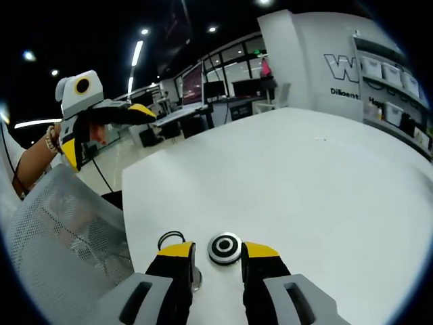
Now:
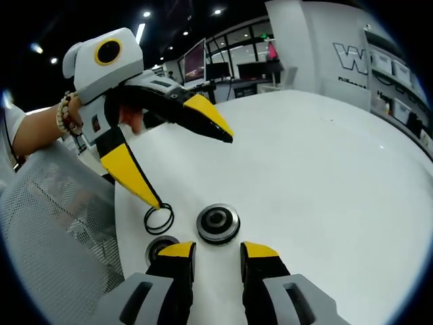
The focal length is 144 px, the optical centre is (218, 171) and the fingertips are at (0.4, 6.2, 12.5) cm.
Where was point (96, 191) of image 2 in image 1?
[98, 212]
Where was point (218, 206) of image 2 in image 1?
[225, 234]
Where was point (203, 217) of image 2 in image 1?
[213, 243]
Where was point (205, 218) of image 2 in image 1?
[215, 244]
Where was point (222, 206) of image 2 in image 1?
[229, 234]
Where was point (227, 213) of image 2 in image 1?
[233, 240]
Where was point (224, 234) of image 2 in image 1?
[231, 257]
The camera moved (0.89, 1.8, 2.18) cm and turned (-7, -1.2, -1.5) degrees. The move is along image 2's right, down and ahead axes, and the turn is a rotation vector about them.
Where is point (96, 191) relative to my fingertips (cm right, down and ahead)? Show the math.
In image 1: (98, 212)
Lens distortion: too large to triangulate
Depth ≈ 19.9 cm
Right of the camera ≈ -23.4 cm
Down from the camera ≈ 3.9 cm
From the fingertips = (right, down, depth) − fingertips = (-23.4, 3.9, 19.9) − (0.4, 6.2, 12.5) = (-23.8, -2.3, 7.4) cm
Is that point where the fingertips would close? no
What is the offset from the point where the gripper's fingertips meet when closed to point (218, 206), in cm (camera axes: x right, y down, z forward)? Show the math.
In image 1: (225, 234)
Lens distortion: small
Without the rotation = (225, 234) rotated by (7, 1.2, 1.5) degrees = (226, 214)
Shift in x = 226 − 218 = 8 px, too small to triangulate
Depth ≈ 14.3 cm
Right of the camera = (x − centre x) × depth / focal length = (218 − 218) × 14.3 / 144 = 0.0 cm
Down from the camera = (y − centre y) × depth / focal length = (206 − 171) × 14.3 / 144 = 3.5 cm
From the fingertips = (right, down, depth) − fingertips = (0.0, 3.5, 14.3) − (0.4, 6.2, 12.5) = (-0.4, -2.7, 1.8) cm
Is that point where the fingertips would close? no
